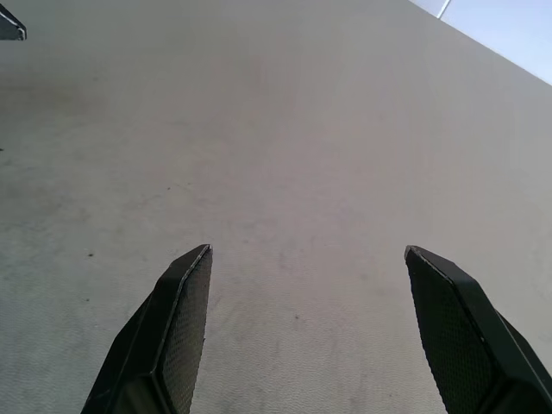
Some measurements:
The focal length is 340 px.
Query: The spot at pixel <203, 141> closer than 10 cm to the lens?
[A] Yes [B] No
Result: [B]
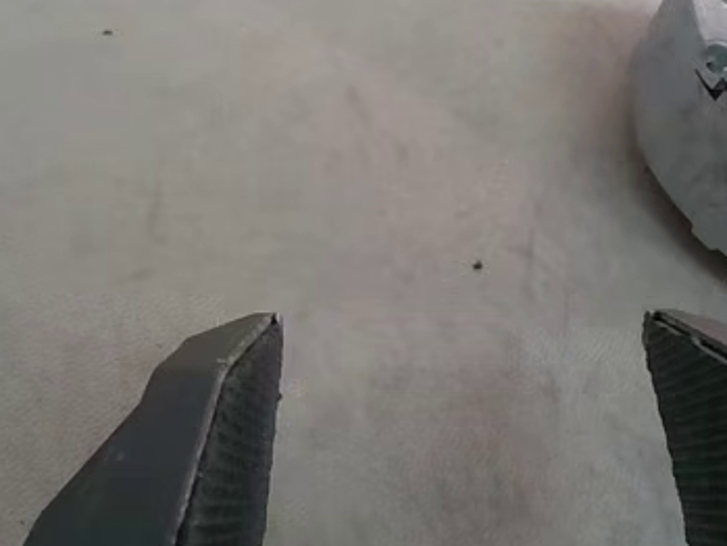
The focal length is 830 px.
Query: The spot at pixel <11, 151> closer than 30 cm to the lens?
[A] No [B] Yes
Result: [B]
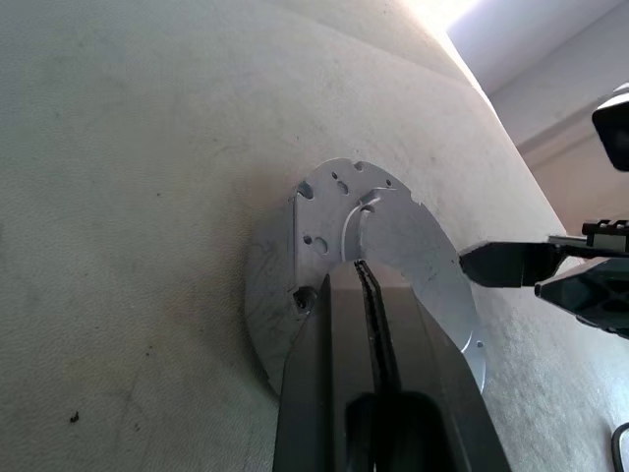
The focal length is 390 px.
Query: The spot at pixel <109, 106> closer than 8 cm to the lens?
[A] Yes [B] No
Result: [B]
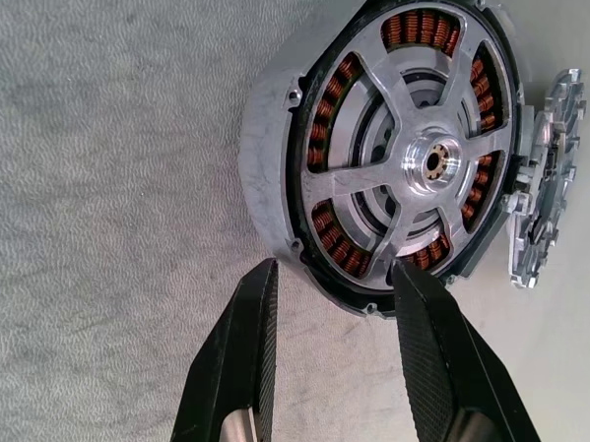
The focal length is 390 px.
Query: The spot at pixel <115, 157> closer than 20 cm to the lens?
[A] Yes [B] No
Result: [A]
